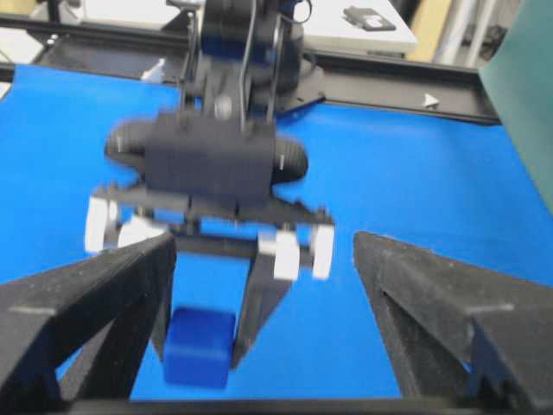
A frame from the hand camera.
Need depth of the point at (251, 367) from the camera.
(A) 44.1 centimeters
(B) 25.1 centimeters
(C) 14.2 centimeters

(A) 44.1 centimeters

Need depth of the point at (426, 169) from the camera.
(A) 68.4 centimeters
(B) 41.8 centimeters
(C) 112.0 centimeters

(A) 68.4 centimeters

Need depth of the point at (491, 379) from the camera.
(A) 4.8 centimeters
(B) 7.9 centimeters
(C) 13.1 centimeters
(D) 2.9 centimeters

(B) 7.9 centimeters

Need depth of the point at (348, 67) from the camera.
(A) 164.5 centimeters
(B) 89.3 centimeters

(B) 89.3 centimeters

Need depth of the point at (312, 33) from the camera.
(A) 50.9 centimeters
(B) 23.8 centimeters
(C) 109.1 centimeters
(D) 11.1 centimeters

(C) 109.1 centimeters

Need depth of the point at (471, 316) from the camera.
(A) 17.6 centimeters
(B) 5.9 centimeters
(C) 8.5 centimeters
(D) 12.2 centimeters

(C) 8.5 centimeters

